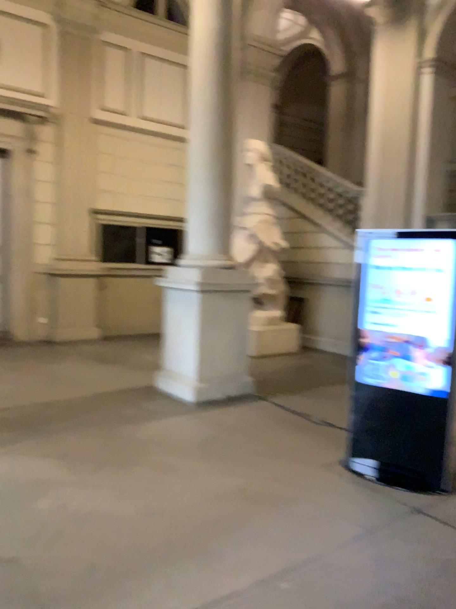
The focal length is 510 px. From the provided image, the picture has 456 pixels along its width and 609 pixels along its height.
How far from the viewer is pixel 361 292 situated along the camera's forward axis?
391 centimetres

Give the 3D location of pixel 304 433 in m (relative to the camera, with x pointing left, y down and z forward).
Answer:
(-0.68, 1.17, 4.59)

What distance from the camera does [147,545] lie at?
275 cm

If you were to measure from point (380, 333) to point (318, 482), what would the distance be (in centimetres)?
118

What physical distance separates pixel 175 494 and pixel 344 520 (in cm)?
108

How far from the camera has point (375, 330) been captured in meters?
3.85

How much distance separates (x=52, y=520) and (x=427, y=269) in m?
2.94

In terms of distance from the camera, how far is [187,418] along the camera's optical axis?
16.1ft

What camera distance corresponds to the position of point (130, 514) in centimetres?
306

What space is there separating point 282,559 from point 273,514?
0.46m

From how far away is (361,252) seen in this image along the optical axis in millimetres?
3885

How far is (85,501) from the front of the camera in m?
3.19

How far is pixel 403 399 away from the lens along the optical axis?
3.70 metres

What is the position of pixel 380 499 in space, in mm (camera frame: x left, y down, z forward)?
(-1003, 1305, 3379)

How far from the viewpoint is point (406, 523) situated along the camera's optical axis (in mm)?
3092

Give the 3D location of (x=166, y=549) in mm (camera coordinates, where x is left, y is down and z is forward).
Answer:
(334, 1313, 2711)
